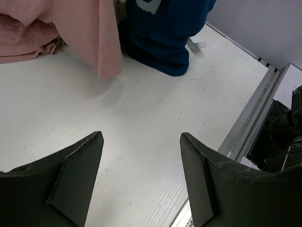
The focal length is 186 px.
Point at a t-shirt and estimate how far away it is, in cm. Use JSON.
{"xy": [163, 33], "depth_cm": 37.0}
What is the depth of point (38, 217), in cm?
7.0
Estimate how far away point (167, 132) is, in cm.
36.7
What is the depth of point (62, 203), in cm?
8.4
